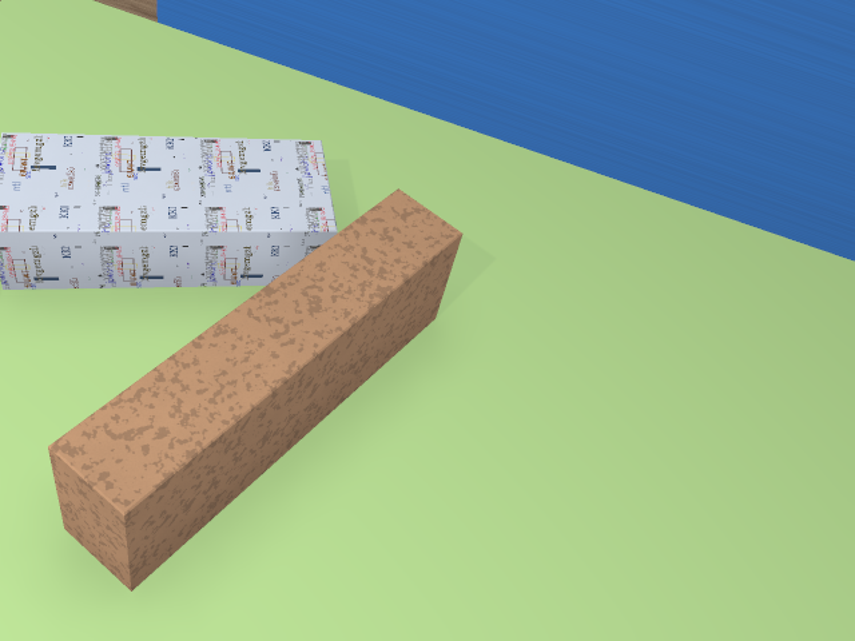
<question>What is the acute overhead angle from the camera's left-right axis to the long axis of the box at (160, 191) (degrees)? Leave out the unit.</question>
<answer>11</answer>
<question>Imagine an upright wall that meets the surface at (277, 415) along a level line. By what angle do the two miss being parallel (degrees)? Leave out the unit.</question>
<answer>0</answer>
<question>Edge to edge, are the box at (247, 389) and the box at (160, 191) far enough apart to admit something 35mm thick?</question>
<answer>No.</answer>
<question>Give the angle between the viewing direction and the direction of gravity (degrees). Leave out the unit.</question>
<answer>41</answer>
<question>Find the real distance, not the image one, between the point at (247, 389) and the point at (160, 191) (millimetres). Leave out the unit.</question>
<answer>159</answer>
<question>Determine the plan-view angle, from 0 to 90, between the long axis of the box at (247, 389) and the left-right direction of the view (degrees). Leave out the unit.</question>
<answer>52</answer>
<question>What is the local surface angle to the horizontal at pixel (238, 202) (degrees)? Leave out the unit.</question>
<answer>0</answer>
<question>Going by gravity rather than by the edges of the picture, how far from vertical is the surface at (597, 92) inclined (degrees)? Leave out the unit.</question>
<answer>0</answer>
